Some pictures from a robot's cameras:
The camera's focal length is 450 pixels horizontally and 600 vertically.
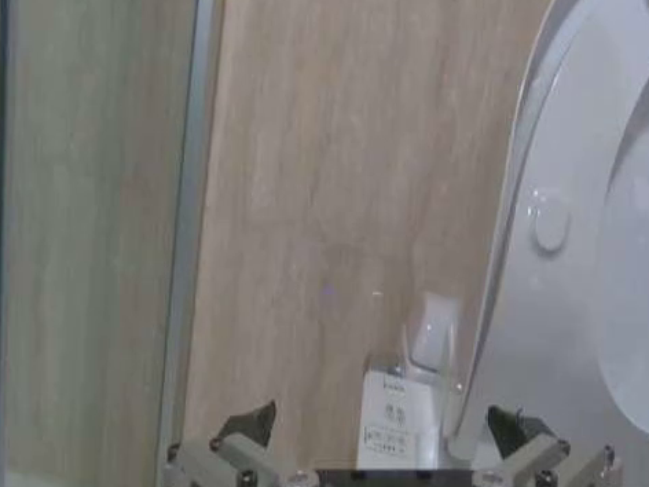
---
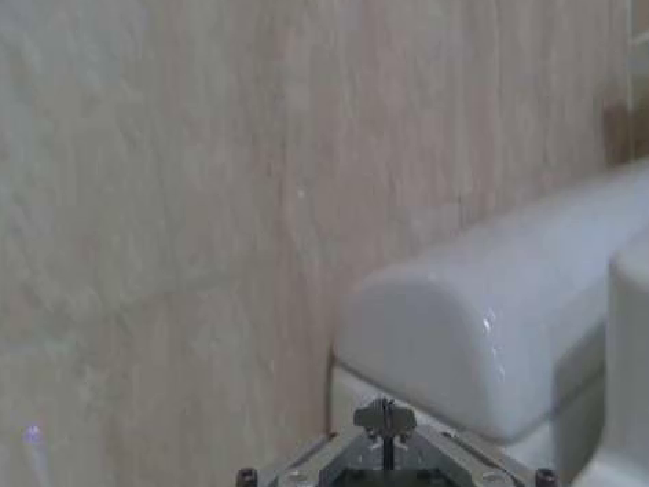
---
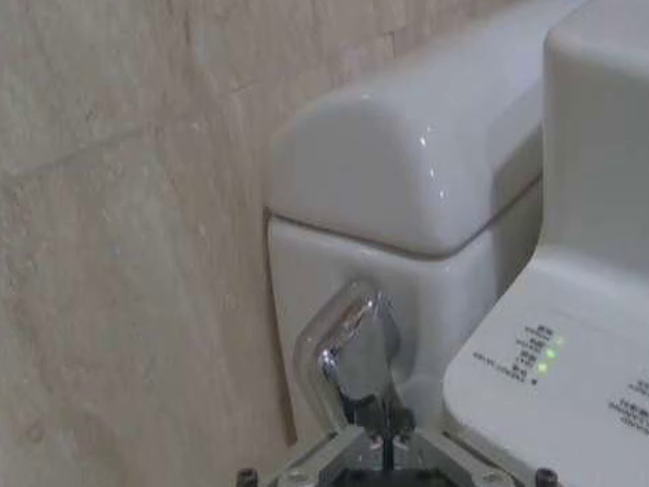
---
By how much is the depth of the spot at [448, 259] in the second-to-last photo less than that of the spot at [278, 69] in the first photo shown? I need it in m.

0.433 metres

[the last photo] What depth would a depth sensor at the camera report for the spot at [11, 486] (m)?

Approx. 0.241 metres

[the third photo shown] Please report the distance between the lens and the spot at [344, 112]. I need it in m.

Approx. 0.281 metres

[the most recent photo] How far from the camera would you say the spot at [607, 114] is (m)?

Approx. 0.191 metres

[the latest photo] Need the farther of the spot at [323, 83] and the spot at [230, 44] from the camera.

The spot at [323, 83]

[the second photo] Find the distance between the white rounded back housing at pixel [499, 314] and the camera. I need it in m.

Approx. 0.266 metres

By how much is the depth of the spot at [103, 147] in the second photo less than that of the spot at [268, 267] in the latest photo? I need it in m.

0.075 metres

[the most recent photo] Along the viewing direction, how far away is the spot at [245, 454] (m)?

Approx. 0.334 metres

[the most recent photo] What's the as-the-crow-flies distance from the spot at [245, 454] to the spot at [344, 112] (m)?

Approx. 0.201 metres

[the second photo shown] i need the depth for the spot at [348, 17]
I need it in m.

Approx. 0.365 metres

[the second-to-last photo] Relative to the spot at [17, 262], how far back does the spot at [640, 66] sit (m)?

Approx. 0.428 metres

